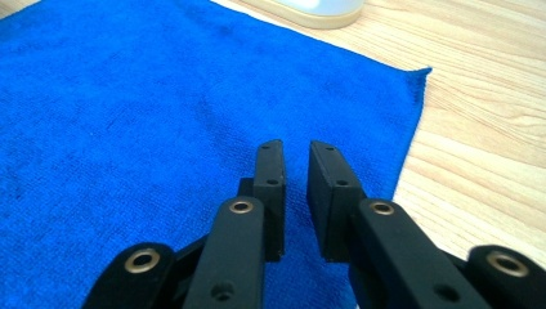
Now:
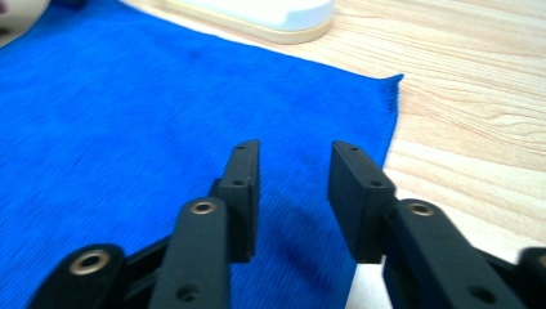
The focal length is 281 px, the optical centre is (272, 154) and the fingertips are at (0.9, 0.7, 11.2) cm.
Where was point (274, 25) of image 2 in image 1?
[305, 8]
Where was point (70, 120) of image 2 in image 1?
[103, 83]
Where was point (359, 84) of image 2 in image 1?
[387, 74]
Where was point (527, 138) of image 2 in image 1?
[543, 139]
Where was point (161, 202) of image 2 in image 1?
[194, 169]
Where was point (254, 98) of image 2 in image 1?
[284, 78]
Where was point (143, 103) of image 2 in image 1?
[175, 73]
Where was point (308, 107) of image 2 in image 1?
[336, 92]
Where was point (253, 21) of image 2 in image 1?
[283, 2]
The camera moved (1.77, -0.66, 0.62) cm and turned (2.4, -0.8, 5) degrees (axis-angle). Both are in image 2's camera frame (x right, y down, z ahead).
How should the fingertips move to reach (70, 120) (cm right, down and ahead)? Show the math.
Same point in image 1: (103, 83)
Lens distortion: small
Without the rotation = (103, 83) rotated by (-2.4, 0.8, -5) degrees = (105, 110)
Disparity in x = 105 - 70 = 35 px
Pixels from centre = 105 - 272 = -167 px
Depth = (focal length × move right - pixels from centre × move ahead) / disparity = (281 × 1.77 - (-167) × 0.62) / 35 = (497.37 - (-103.54)) / 35 = 600.91 / 35 = 17.2 cm
Right of the camera = (x - centre x) × depth / focal length = (70 - 272) × 17.2 / 281 = -12.4 cm
Down from the camera = (y - centre y) × depth / focal length = (120 - 154) × 17.2 / 281 = -2.1 cm
From the fingertips = (right, down, depth) - fingertips = (-12.4, -2.1, 17.2) - (0.9, 0.7, 11.2) = (-13.3, -2.8, 6.0) cm
Between the fingers? no
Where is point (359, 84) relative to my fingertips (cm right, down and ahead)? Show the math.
Same point in image 1: (387, 74)
Lens distortion: small
Without the rotation = (387, 74) rotated by (-2.4, 0.8, -5) degrees = (383, 76)
Disparity in x = 383 - 359 = 24 px
Pixels from centre = 383 - 272 = 111 px
Depth = (focal length × move right - pixels from centre × move ahead) / disparity = (281 × 1.77 - 111 × 0.62) / 24 = (497.37 - 68.82) / 24 = 428.55 / 24 = 17.9 cm
Right of the camera = (x - centre x) × depth / focal length = (359 - 272) × 17.9 / 281 = 5.5 cm
Down from the camera = (y - centre y) × depth / focal length = (84 - 154) × 17.9 / 281 = -4.5 cm
From the fingertips = (right, down, depth) - fingertips = (5.5, -4.5, 17.9) - (0.9, 0.7, 11.2) = (4.6, -5.2, 6.7) cm
Between the fingers? no
